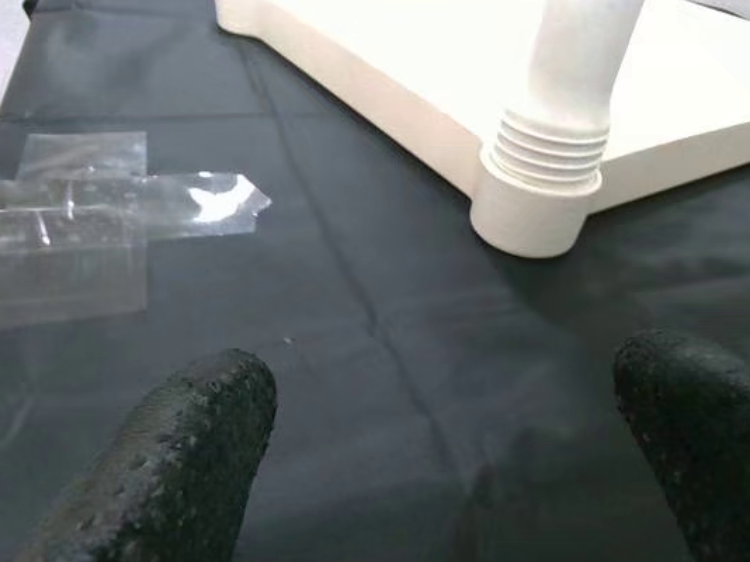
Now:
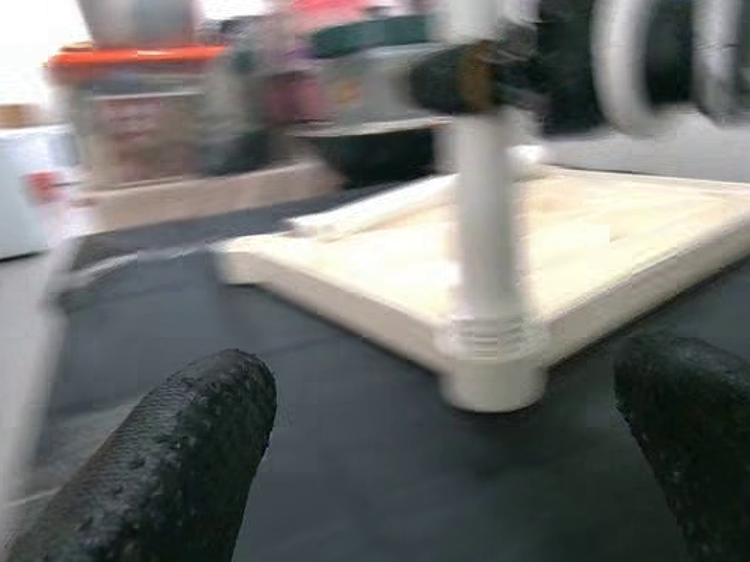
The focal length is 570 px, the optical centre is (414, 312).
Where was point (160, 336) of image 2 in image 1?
[142, 73]
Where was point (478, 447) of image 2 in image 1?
[500, 288]
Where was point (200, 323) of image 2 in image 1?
[191, 68]
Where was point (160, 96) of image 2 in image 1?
out of view
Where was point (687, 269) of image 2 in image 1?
out of view
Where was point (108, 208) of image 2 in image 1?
out of view
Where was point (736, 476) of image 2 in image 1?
on the gripper
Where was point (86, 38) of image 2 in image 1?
out of view
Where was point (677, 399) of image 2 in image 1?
on the gripper
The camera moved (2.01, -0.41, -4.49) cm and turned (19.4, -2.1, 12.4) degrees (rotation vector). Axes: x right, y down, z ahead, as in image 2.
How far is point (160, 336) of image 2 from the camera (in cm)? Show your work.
Same point in image 1: (142, 73)
Lens distortion: small
Without the rotation = (142, 73) rotated by (-19.4, 2.1, -12.4) degrees = (161, 335)
Disparity in x = 161 − 160 = 1 px, too small to triangulate
Depth ≈ 43.7 cm
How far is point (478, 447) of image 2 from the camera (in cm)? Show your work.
Same point in image 1: (500, 288)
Lens distortion: small
Without the rotation = (500, 288) rotated by (-19.4, 2.1, -12.4) degrees = (539, 463)
Disparity in x = 539 − 478 = 61 px
Pixels from centre = 539 − 414 = 125 px
Depth = (focal length × move right − pixels from centre × move ahead) / disparity = (570 × 2.01 − 125 × (-4.49)) / 61 = (1145.7 − (-561.25)) / 61 = 1706.95 / 61 = 28.0 cm
